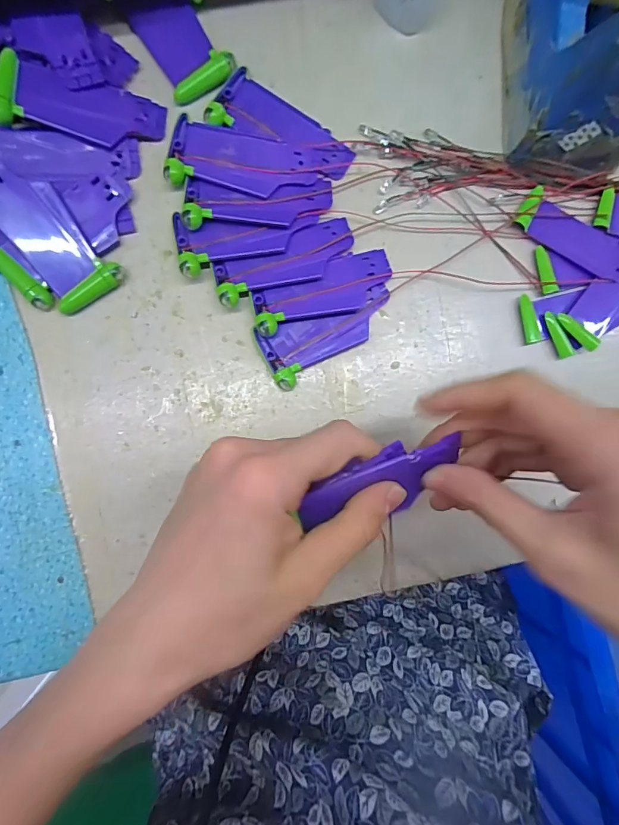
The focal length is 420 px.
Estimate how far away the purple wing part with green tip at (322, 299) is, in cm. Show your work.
Edge pixels: (256, 316), (391, 271)
Real size ≈ 8.9 cm
Apparent size = √((391 − 256)² + (316 − 271)²) = 142 px
Distance = focal length × real size ÷ apparent size = 420 × 8.9 ÷ 142 = 26.3 cm
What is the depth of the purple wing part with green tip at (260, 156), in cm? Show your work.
Edge pixels: (170, 145), (342, 177)
Real size ≈ 10.9 cm
Apparent size = √((342 − 170)² + (177 − 145)²) = 175 px
Distance = focal length × real size ÷ apparent size = 420 × 10.9 ÷ 175 = 26.2 cm
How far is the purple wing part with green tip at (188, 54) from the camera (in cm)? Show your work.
Edge pixels: (150, 2), (205, 95)
Real size ≈ 6.6 cm
Apparent size = √((205 − 150)² + (95 − 2)²) = 108 px
Distance = focal length × real size ÷ apparent size = 420 × 6.6 ÷ 108 = 25.7 cm
